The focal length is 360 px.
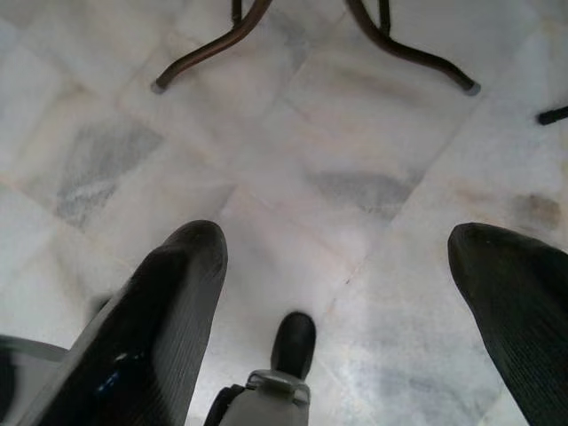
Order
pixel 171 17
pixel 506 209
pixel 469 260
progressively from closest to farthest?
1. pixel 469 260
2. pixel 506 209
3. pixel 171 17

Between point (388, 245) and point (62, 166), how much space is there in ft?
2.204

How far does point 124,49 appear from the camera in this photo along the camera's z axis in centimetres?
80.7

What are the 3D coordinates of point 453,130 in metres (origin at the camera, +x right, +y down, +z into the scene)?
(0.328, -0.157, 0.688)

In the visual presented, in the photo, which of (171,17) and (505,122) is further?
(171,17)

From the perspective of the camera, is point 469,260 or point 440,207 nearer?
point 469,260

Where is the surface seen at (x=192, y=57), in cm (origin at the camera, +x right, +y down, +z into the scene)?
(-16.5, -27.7, 64.2)

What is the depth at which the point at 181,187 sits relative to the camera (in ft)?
2.306

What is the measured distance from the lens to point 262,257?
669 millimetres

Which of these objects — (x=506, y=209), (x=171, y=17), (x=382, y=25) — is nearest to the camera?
(x=382, y=25)

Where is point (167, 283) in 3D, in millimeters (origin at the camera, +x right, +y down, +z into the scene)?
(-21, 13, 66)

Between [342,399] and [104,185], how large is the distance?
1.993 feet

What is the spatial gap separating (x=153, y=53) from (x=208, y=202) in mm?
373

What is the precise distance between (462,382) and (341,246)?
12.27 inches

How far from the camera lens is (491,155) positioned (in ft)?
2.221

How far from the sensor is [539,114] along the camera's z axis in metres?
0.688

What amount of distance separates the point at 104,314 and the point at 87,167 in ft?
2.529

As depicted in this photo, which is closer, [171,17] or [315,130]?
[315,130]

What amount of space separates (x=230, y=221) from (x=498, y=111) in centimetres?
56.3

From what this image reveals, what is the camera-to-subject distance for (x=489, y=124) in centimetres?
68.7

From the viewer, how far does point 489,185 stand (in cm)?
66.8

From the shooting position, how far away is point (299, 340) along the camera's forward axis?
618mm

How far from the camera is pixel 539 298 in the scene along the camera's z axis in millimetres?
64
